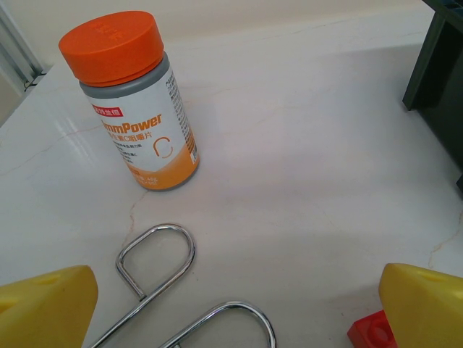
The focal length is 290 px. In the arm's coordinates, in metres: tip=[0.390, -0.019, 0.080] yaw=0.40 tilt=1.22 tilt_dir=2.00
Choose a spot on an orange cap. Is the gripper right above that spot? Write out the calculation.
Orange cap: at (114, 51)
Where the gripper would land: (251, 335)
Error right in the picture ≈ -0.052 m
Error up in the picture ≈ 0.097 m
Picture right, in the arm's axes = (cos(yaw), sin(yaw)) = (cos(0.40), sin(0.40)) = (0.921, 0.389)
Picture up, in the arm's axes = (-sin(yaw), cos(yaw)) = (-0.389, 0.921)
Move = error right · picture right + error up · picture up = -0.052 · (0.921, 0.389) + 0.097 · (-0.389, 0.921) = (-0.086, 0.069) m
New position = tip + move = (0.390, -0.019) + (-0.086, 0.069) = (0.304, 0.050) m
Length of the move = √((-0.086)² + 0.069²) = 0.110 m
Lined up (within 0.02 m)? 0.110 ≥ 0.02, so no
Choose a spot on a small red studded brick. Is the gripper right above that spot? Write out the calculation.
Small red studded brick: at (368, 335)
Where the gripper would land: (251, 335)
Error right in the picture ≈ 0.051 m
Error up in the picture ≈ -0.006 m
Picture right, in the arm's axes = (cos(yaw), sin(yaw)) = (cos(0.40), sin(0.40)) = (0.921, 0.389)
Picture up, in the arm's axes = (-sin(yaw), cos(yaw)) = (-0.389, 0.921)
Move = error right · picture right + error up · picture up = 0.051 · (0.921, 0.389) + (-0.006) · (-0.389, 0.921) = (0.049, 0.014) m
New position = tip + move = (0.390, -0.019) + (0.049, 0.014) = (0.439, -0.005) m
Length of the move = √(0.049² + 0.014²) = 0.051 m
Lined up (within 0.02 m)? 0.051 ≥ 0.02, so no
